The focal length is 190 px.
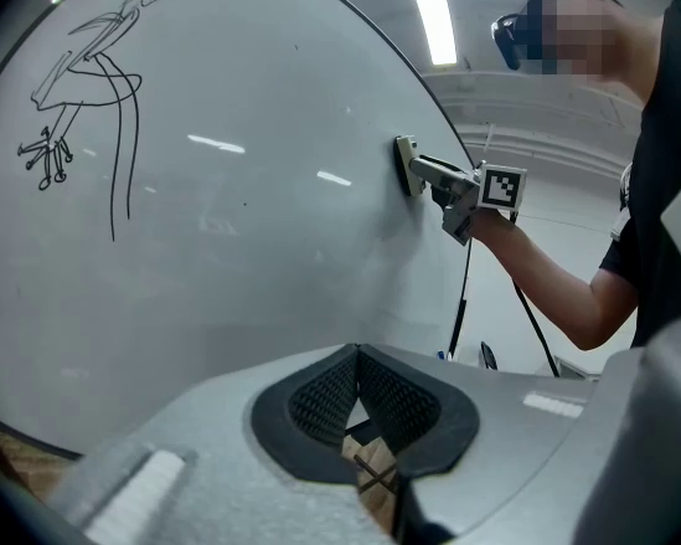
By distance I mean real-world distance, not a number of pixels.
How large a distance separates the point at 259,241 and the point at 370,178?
210 millimetres

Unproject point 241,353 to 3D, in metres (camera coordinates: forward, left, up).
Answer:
(0.206, 0.119, -0.097)

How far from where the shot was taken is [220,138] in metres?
0.161

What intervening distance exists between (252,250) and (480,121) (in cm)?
293.6

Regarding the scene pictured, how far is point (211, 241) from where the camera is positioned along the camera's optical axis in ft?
0.580

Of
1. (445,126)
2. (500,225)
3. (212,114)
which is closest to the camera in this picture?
(212,114)

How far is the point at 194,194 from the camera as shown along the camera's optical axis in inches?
6.27

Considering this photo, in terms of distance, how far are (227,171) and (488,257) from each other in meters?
2.284

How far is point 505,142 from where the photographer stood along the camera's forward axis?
129.0 centimetres

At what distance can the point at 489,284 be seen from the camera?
1641 mm

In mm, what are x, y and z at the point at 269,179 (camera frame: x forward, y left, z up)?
(201, 86, 109)

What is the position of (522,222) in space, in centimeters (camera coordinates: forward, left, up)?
(149.2, -202.7, 51.7)

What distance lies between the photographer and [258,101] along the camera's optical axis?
172 millimetres

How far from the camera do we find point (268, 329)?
22.3 centimetres

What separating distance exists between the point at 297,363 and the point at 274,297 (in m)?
0.146

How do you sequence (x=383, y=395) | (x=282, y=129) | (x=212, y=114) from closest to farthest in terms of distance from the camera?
(x=383, y=395) < (x=212, y=114) < (x=282, y=129)

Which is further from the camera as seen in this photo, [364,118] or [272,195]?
[364,118]

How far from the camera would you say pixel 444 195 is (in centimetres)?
31.5

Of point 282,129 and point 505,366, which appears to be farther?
point 505,366

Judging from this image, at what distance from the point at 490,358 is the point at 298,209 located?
7.233ft

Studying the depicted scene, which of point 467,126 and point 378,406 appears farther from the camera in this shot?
point 467,126

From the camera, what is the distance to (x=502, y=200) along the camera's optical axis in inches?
8.35

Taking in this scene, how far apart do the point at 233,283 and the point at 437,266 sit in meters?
0.486
